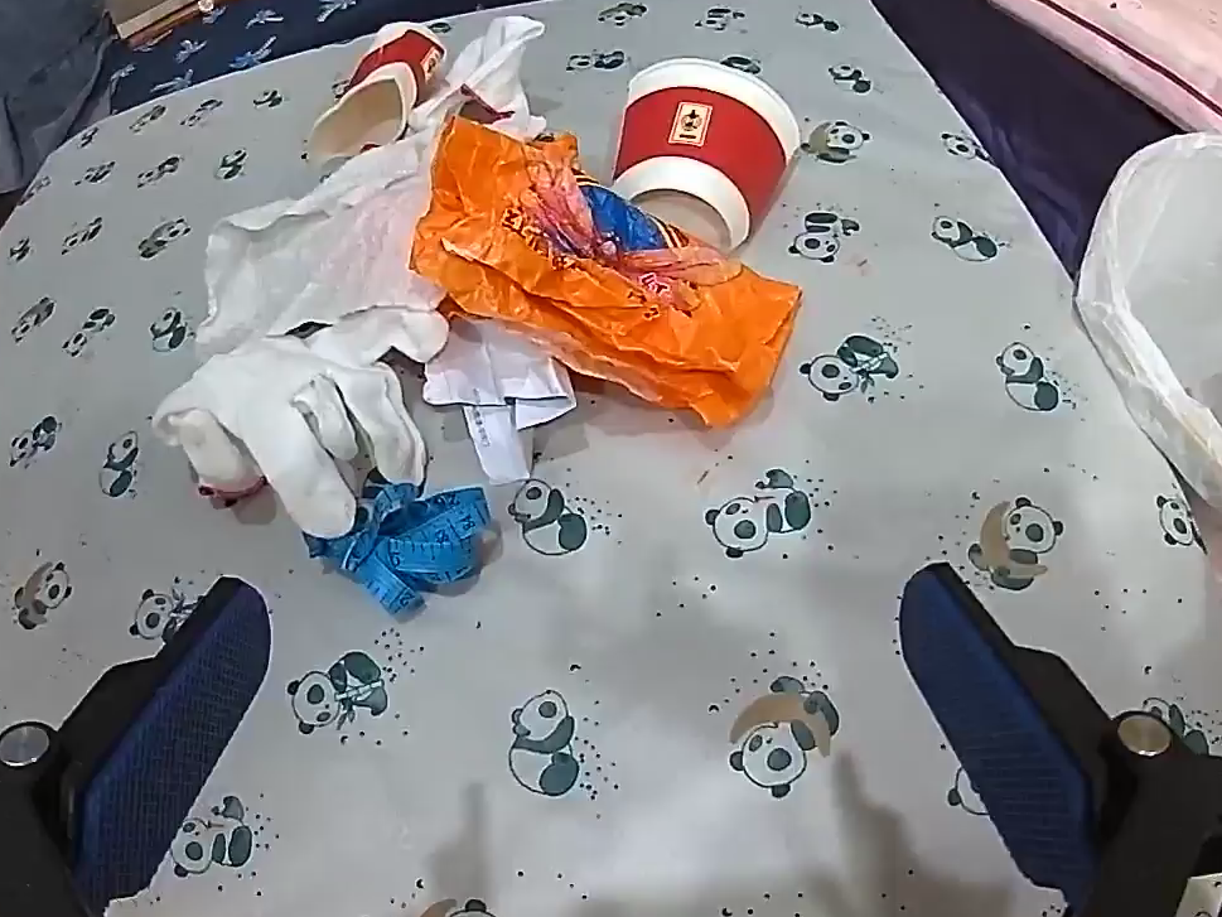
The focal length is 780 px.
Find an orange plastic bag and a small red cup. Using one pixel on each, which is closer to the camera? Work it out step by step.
Orange plastic bag: pixel (603, 273), depth ≈ 27.5 cm
Small red cup: pixel (380, 86), depth ≈ 36.7 cm
Comparison: 27.5 < 36.7
Answer: orange plastic bag
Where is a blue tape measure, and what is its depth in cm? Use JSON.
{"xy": [406, 539], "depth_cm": 24.0}
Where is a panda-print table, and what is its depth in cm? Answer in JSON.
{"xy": [576, 791], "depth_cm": 20.0}
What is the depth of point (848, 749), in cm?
19.6
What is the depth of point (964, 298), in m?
0.294
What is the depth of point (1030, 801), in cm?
6.6
